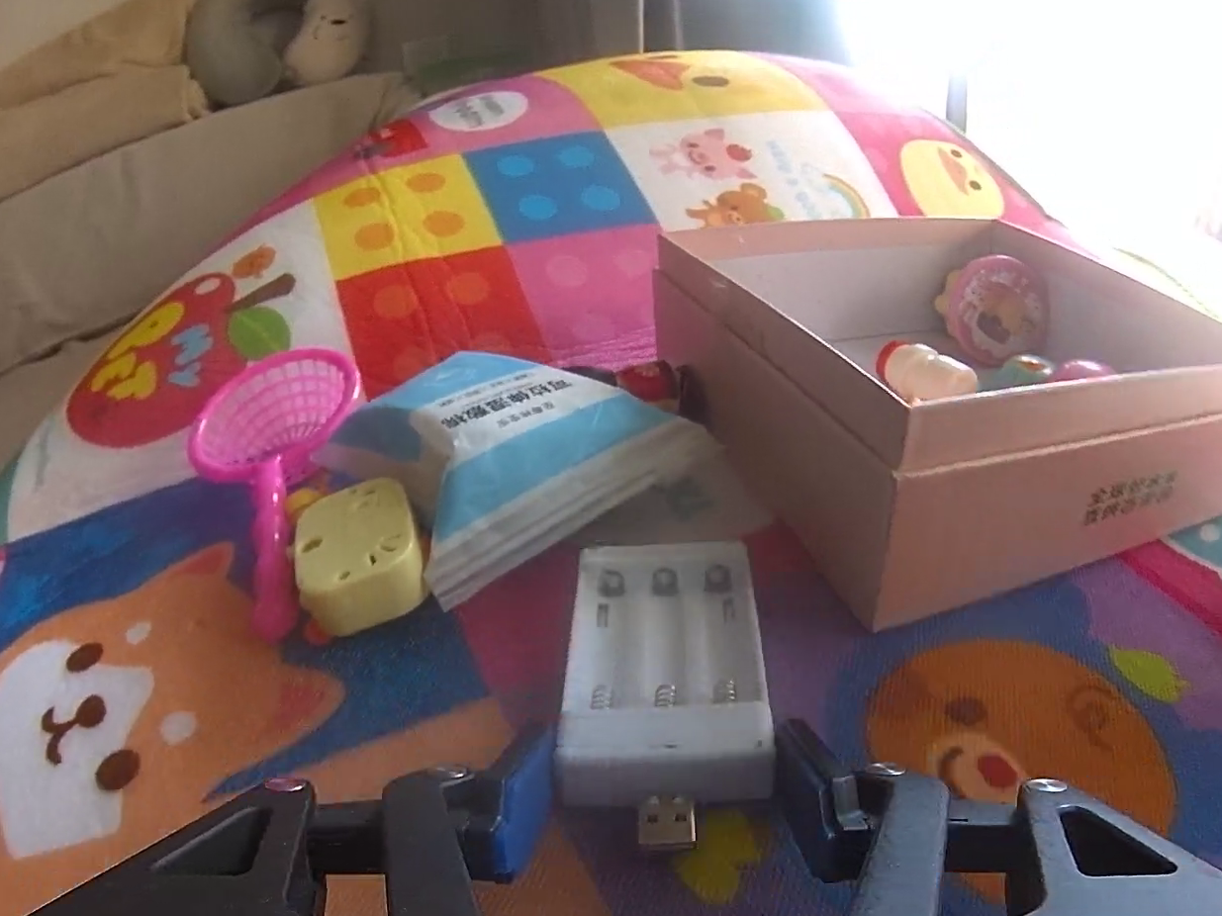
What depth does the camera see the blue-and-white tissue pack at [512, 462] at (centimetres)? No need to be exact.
21 centimetres.

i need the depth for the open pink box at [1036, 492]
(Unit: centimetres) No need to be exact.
18 centimetres.

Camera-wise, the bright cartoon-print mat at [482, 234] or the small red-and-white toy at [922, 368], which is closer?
The small red-and-white toy.

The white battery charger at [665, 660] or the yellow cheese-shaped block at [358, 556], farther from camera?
The yellow cheese-shaped block.

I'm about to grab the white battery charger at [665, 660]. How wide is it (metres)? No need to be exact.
0.04 metres.

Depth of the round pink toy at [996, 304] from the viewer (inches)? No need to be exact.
12 inches.

